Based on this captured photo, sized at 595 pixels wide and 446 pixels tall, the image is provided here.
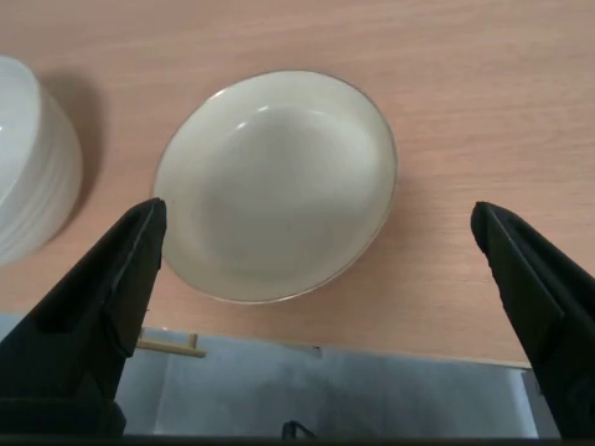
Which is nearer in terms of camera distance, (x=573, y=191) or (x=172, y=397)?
(x=573, y=191)

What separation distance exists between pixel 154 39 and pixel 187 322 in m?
0.254

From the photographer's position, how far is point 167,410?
1008 millimetres

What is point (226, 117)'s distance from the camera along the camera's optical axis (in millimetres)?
272

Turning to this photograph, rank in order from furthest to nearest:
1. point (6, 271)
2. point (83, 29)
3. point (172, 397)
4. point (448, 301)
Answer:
point (172, 397), point (83, 29), point (6, 271), point (448, 301)

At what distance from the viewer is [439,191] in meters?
0.230

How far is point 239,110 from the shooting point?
272 millimetres

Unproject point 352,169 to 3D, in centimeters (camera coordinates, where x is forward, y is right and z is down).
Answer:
(24.9, 3.4, -3.3)

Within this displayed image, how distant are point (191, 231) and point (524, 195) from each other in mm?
194

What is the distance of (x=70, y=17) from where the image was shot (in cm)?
39.7

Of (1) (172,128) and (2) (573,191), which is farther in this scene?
(1) (172,128)

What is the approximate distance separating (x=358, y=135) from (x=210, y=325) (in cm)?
14.4

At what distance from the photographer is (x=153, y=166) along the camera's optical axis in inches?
11.44

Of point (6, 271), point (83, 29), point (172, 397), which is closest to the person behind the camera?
point (6, 271)

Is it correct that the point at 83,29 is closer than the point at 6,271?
No

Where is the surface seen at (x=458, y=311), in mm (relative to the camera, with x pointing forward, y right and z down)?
(203, 80, 44)

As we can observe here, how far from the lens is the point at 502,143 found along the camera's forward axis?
0.232 meters

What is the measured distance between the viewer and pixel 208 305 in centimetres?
23.8

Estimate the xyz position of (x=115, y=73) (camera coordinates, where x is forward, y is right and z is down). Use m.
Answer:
(0.343, -0.156, -0.128)

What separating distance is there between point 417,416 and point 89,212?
0.816 meters

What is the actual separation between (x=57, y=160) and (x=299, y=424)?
0.836m

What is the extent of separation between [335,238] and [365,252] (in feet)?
0.062

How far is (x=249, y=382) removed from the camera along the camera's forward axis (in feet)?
3.215
